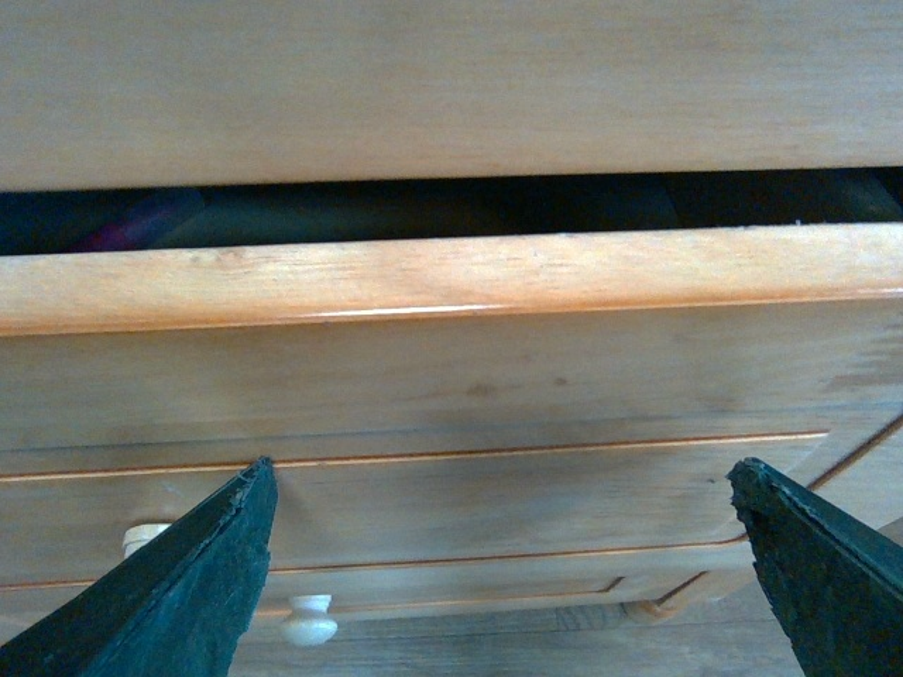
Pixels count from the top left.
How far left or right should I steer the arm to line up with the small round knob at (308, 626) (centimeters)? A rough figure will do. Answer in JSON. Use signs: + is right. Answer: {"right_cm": -7}
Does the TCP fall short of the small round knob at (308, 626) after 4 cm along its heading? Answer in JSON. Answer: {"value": true}
